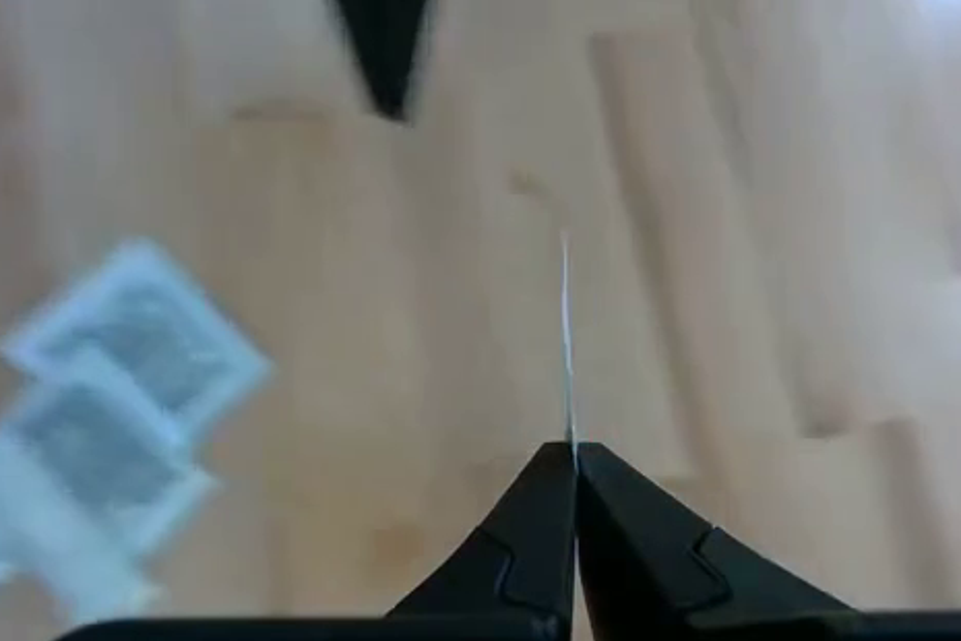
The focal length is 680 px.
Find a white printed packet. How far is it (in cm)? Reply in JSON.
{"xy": [139, 313], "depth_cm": 19.8}
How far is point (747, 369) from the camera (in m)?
0.230
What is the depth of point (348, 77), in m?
0.218
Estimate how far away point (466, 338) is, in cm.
21.5
